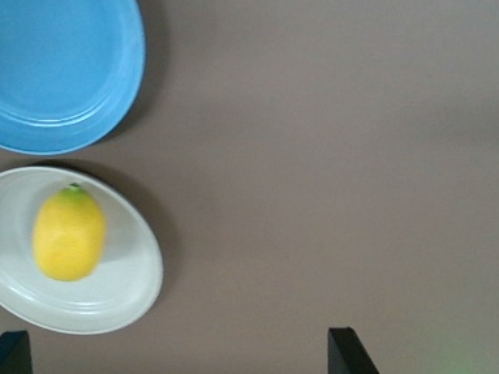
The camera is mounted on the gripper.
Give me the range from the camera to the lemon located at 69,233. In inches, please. 16.5 inches
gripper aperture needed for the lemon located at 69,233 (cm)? 6.0 centimetres
